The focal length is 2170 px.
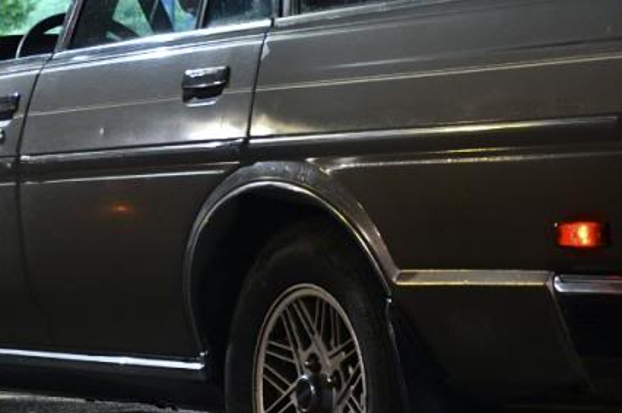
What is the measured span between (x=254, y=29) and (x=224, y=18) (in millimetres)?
220

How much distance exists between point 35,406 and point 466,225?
13.4 ft

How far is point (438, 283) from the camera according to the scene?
15.7ft

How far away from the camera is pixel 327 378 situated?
5.24 metres

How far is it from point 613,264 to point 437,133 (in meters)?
0.57

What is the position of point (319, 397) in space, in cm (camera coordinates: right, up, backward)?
(2, -46, -525)

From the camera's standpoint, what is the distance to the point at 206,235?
215 inches

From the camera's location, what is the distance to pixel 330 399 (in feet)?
17.2

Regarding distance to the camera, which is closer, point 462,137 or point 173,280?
point 462,137

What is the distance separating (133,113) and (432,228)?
1.27 m

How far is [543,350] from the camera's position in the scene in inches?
180

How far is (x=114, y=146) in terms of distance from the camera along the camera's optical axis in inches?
228

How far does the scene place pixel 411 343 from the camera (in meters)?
4.91

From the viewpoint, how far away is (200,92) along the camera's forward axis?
555cm

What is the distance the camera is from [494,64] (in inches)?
184

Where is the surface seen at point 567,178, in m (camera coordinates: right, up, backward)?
(0.52, 0.06, -4.47)

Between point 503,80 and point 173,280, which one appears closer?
point 503,80

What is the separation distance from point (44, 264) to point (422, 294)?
5.31ft

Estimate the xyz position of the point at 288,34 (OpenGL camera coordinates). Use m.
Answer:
(-0.06, 0.43, -5.37)

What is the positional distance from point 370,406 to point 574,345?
697 millimetres
